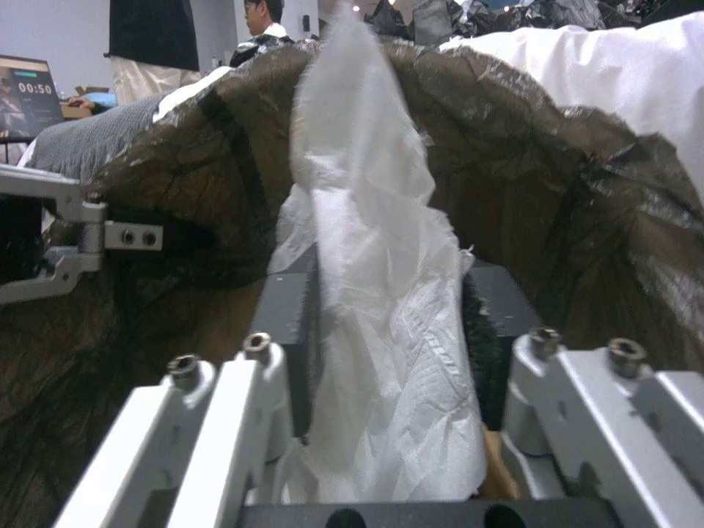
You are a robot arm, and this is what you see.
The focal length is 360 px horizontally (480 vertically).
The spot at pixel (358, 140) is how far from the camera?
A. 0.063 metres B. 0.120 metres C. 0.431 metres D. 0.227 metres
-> B. 0.120 metres
